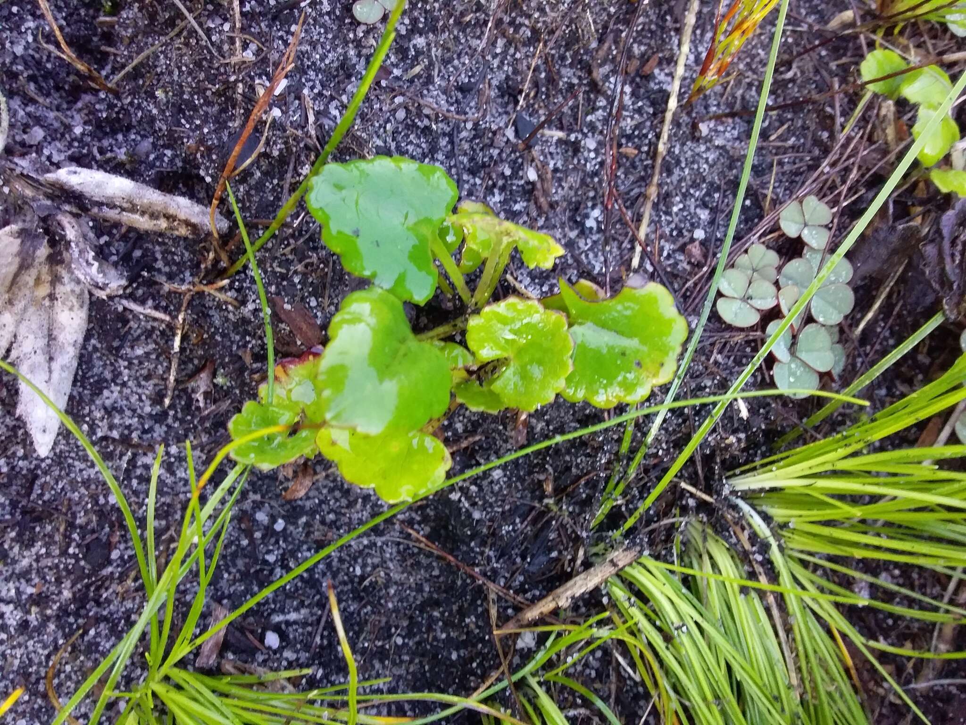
Question: What is the distance between the camera and the pale dried leaf @ column 49, row 347? Tell me briefly.
Answer: Roughly 5.8 inches from the viewpoint.

Question: How far back from the lens is the brown stick @ column 255, row 118? Tell me briefly.
Answer: Looks like 5.8 inches.

Question: Report the point-to-point distance between the clover-like leaf @ column 385, row 220 and the point at column 597, row 549. Tell me briefly.
Answer: Best guess: 3.6 inches.

